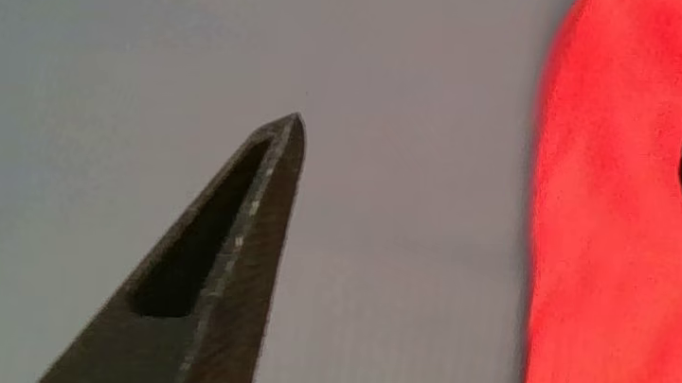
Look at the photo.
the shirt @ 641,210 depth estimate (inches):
10
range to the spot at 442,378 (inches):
11
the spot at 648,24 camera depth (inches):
10
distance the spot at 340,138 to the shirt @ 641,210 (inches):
6
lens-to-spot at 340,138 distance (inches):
11
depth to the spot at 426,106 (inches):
11
